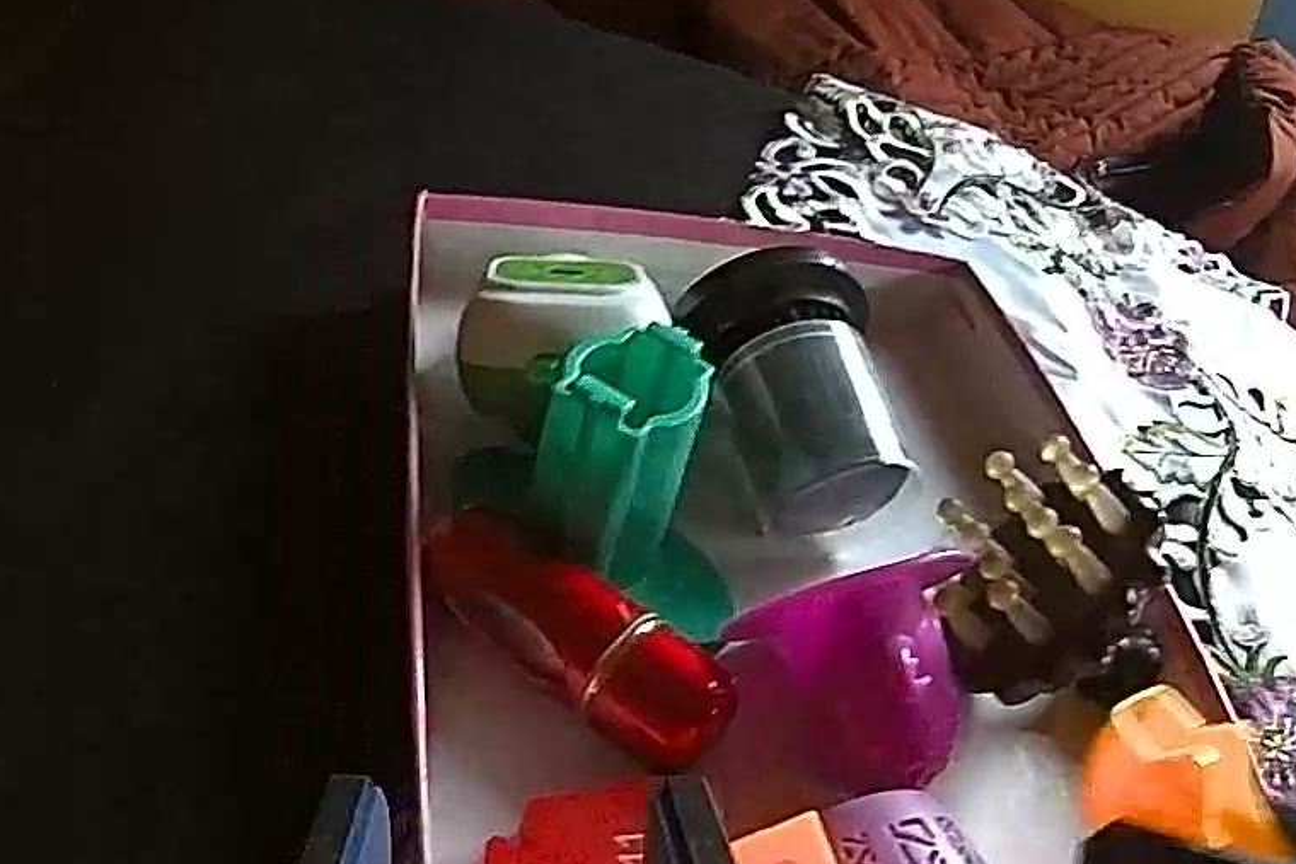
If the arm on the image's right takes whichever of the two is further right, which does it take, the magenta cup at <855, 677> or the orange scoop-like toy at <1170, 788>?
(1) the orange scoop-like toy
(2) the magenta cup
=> 1
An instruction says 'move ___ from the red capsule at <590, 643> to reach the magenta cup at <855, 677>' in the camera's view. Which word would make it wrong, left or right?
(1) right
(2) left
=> 2
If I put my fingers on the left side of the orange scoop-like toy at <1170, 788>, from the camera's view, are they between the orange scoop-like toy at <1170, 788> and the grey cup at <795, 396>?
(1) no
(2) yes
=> 2
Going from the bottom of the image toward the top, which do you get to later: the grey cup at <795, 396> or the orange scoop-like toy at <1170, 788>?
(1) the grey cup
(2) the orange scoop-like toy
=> 1
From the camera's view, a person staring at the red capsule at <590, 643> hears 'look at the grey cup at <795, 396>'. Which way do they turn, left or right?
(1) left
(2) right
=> 2
